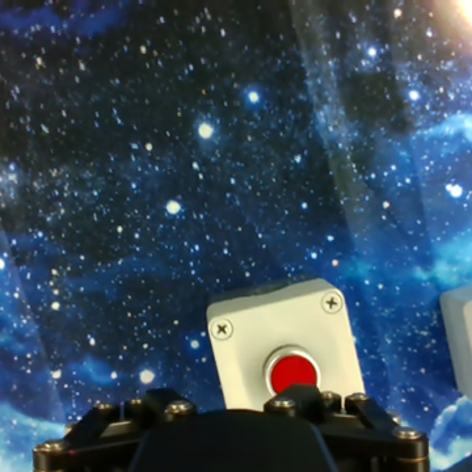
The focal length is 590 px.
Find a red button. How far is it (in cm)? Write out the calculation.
Location: (291, 371)
Opposite edges: (271, 377), (314, 367)
Apparent size = √((314 − 271)² + (377 − 367)²) = 44 px
Real size ≈ 2.3 cm
Depth = focal length × real size / apparent size = 590 × 2.3 / 44 = 30.8 cm
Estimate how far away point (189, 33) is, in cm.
38.1
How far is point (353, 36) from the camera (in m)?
0.387
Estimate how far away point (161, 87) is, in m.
0.382
